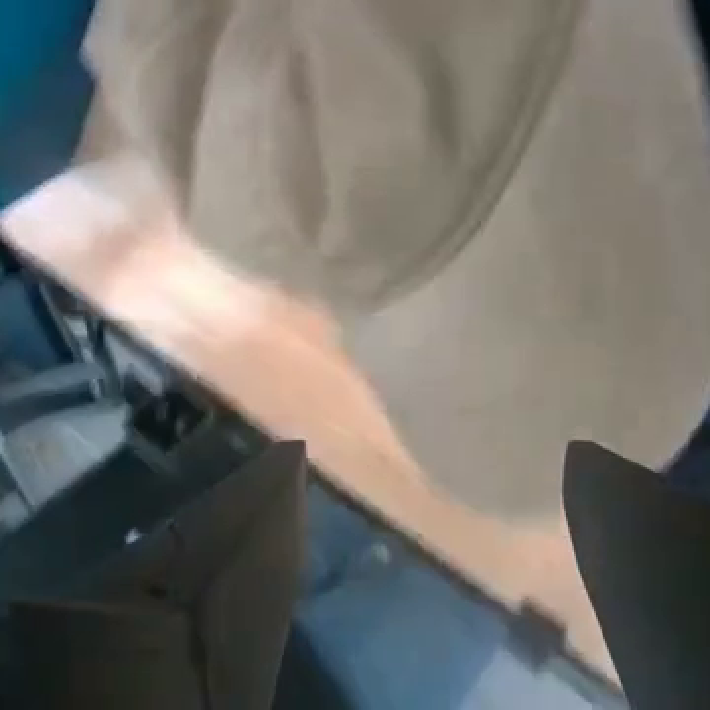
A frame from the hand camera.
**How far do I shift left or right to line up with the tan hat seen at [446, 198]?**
Looks like 0.003 meters to the right.

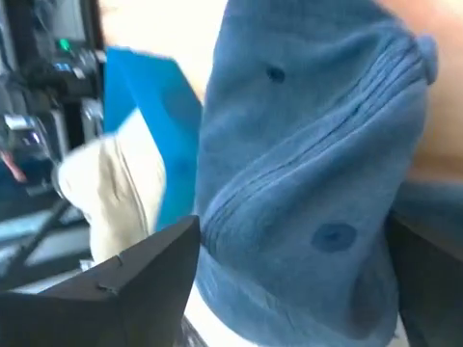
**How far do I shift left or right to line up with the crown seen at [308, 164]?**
Looks like 0.003 meters to the right.

